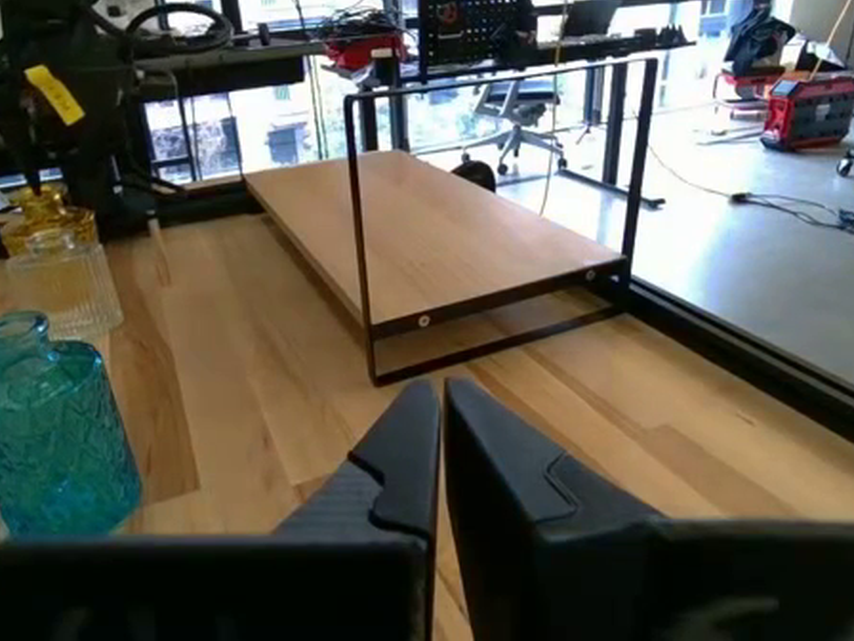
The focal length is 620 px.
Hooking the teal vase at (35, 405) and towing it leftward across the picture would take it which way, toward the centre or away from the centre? away from the centre
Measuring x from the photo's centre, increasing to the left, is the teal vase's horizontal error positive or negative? positive
